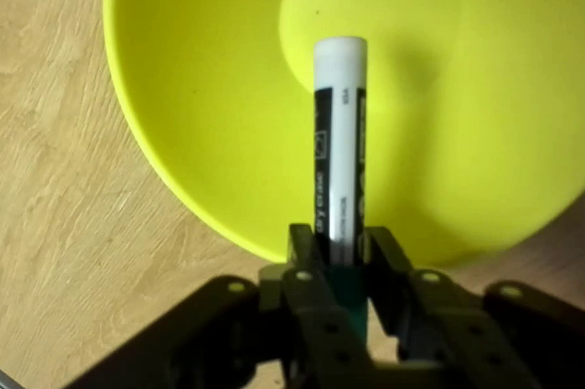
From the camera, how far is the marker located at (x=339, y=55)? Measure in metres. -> 0.149 metres.
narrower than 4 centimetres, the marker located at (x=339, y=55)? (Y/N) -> Y.
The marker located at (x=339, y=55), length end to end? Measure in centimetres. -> 7.2 centimetres.
